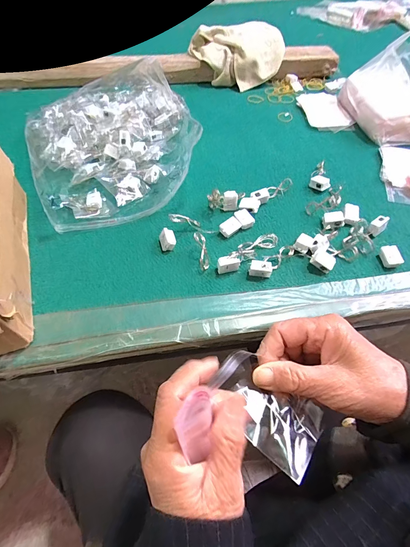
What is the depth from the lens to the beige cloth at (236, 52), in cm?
67.5
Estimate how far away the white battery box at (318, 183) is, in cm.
47.2
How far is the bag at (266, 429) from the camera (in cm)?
21.7
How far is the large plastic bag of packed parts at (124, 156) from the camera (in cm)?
51.0
